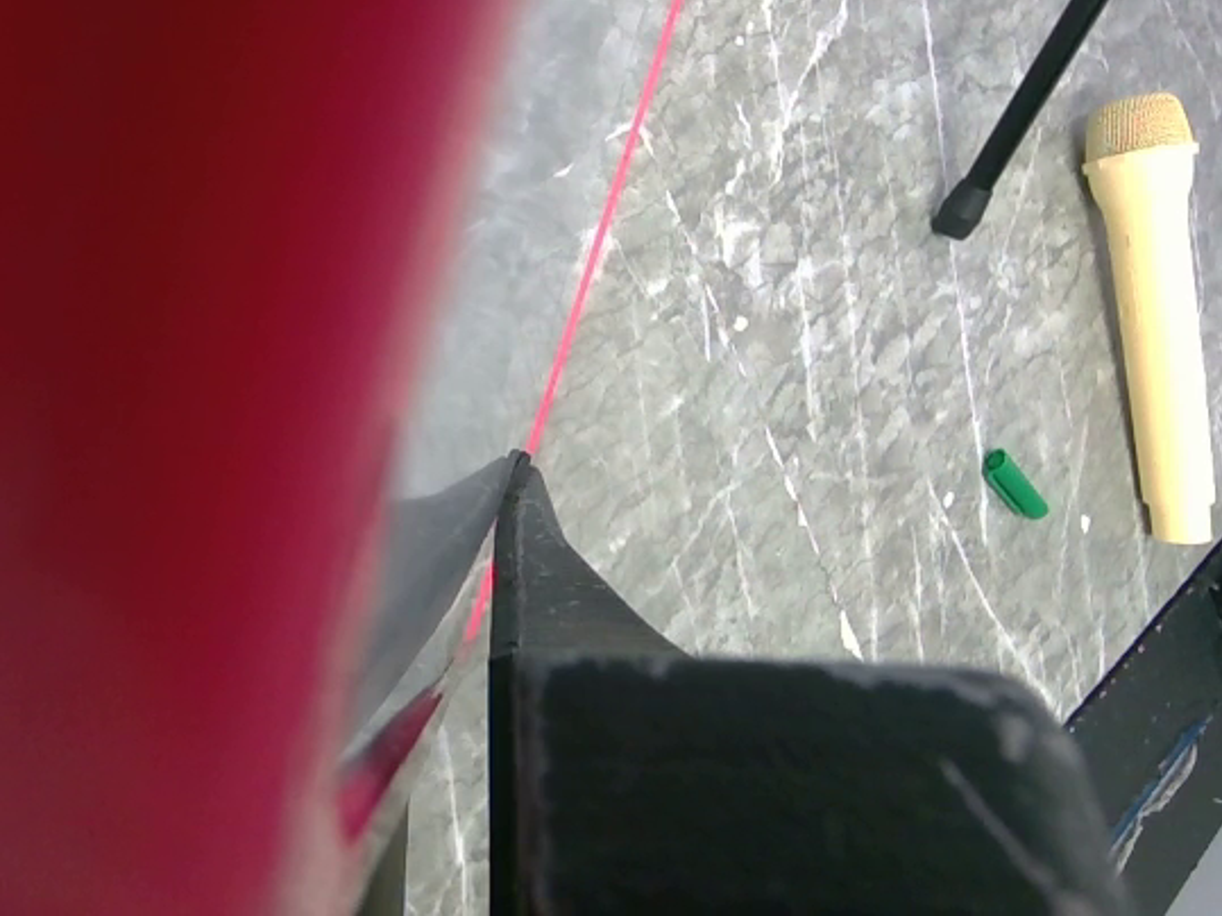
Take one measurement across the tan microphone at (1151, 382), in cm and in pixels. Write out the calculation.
True span ≈ 23.1 cm
Edge pixels: (1138, 97), (1159, 538)
Span in the image = √((1159 - 1138)² + (538 - 97)²) = 441 px
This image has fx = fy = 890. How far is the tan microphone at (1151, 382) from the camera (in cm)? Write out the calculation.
Depth = focal length · true span / span in the image = 890 · 23.1 / 441 = 46.6 cm
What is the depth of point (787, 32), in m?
0.387
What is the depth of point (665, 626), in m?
0.329
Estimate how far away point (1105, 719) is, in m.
0.442
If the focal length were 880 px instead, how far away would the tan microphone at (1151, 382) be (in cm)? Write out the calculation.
Depth = focal length · true span / span in the image = 880 · 23.1 / 441 = 46.1 cm
